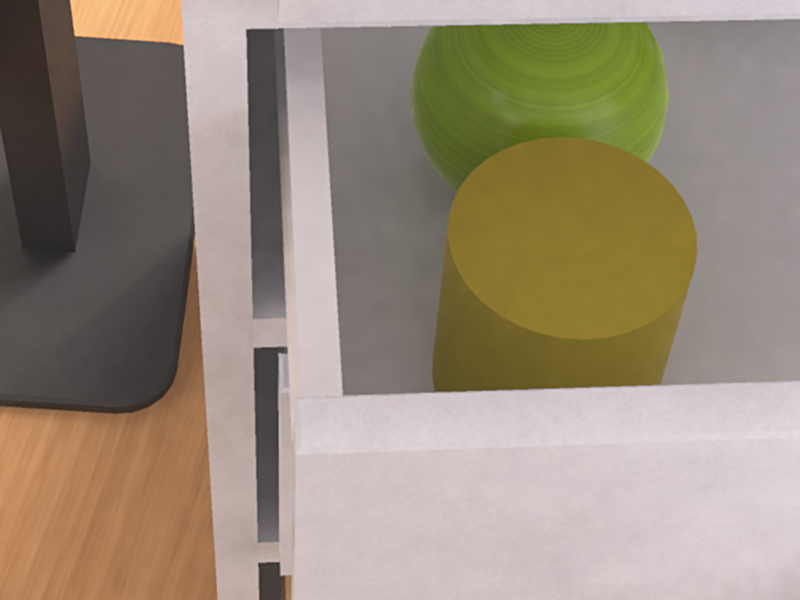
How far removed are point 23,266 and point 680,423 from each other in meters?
0.622

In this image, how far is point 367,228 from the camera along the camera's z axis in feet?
1.669

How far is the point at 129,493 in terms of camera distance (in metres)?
0.885

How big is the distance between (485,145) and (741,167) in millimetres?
87

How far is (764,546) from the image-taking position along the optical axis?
39.7cm

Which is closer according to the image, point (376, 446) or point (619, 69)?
point (376, 446)

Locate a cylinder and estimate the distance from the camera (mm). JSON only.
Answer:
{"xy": [562, 271], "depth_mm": 434}

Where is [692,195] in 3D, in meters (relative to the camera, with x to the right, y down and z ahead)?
(0.076, -0.027, 0.520)

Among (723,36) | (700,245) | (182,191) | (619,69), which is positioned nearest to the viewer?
(619,69)

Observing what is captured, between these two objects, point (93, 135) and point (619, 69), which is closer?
point (619, 69)

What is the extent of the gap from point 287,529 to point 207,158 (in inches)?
6.10

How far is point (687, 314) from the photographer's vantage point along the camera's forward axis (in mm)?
498

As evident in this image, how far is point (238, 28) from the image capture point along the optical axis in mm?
406

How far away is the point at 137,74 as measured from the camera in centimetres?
100.9

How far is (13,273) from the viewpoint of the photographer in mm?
936

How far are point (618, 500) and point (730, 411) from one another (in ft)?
0.096

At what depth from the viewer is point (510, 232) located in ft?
1.441

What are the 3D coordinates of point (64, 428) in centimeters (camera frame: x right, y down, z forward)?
(-15.2, 5.8, 90.2)
